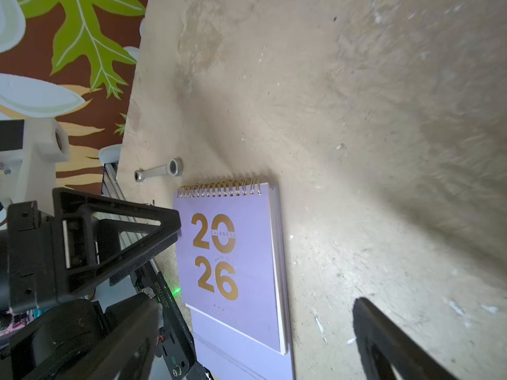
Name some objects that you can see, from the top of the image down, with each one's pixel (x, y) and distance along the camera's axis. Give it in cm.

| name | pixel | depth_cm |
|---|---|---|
| metal wrench | [174, 167] | 28.1 |
| purple desk calendar | [229, 247] | 20.7 |

